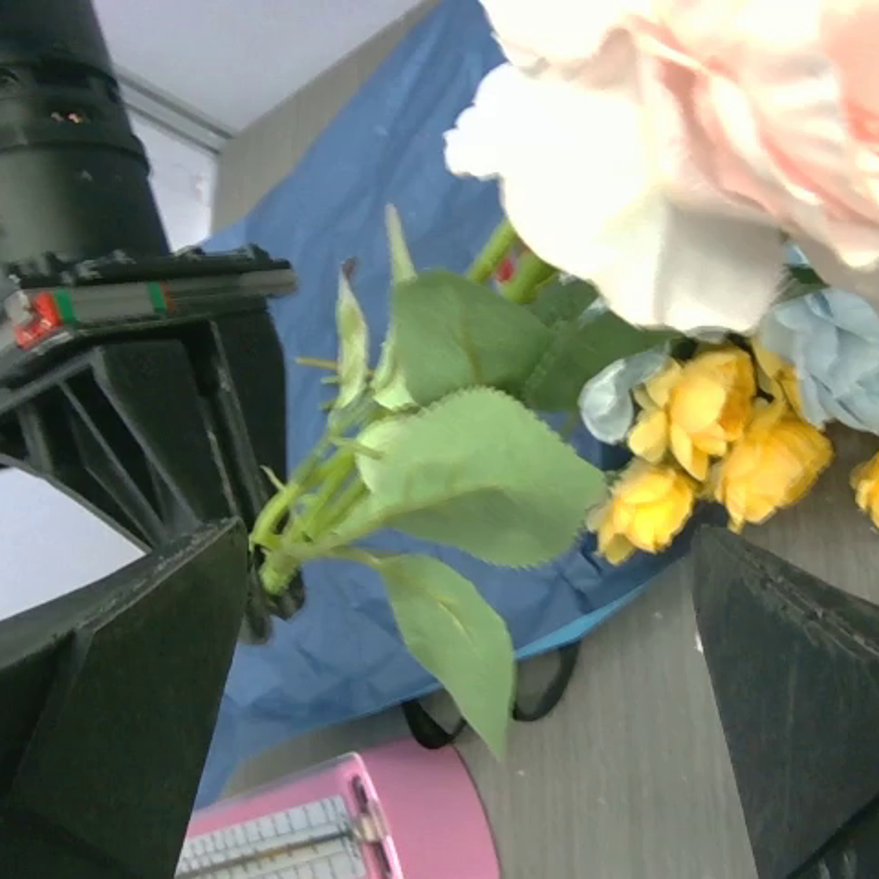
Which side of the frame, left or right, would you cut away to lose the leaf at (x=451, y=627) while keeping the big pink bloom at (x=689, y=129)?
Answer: left
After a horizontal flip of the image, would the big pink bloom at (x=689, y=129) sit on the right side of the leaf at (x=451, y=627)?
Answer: no
